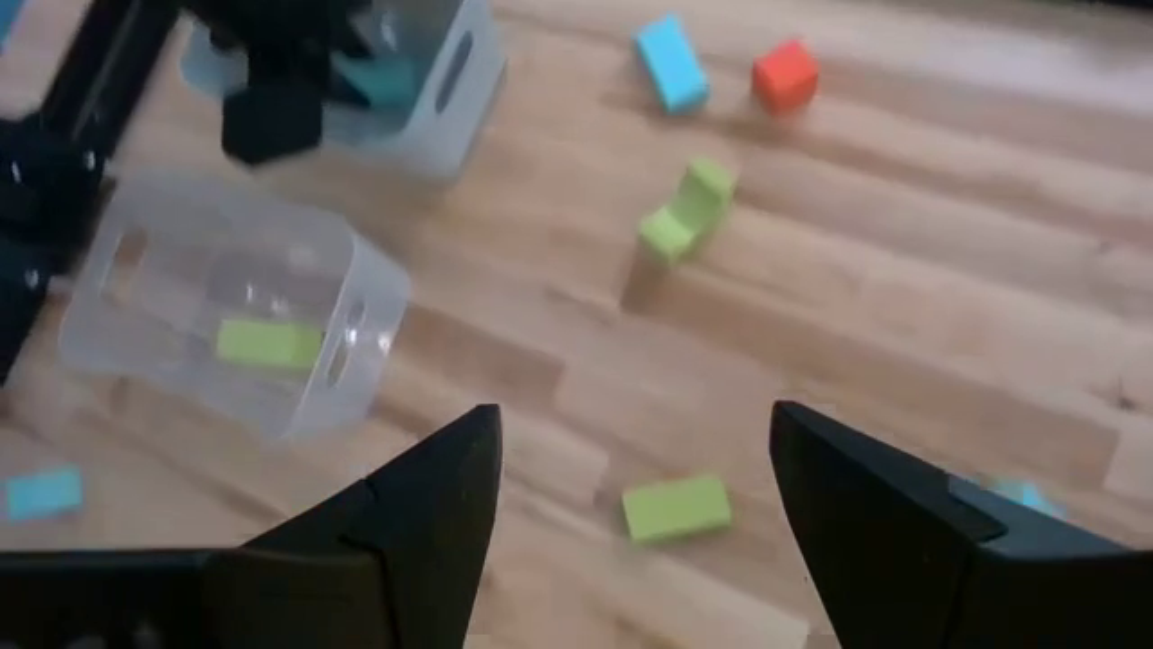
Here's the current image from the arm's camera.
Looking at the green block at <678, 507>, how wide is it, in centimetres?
3.1 cm
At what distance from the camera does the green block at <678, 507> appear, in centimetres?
34.8 cm
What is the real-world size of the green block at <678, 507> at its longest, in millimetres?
61 mm
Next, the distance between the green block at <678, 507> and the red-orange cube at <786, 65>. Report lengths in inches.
11.0 in
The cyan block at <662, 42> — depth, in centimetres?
39.8 cm
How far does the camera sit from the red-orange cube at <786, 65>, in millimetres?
362 mm
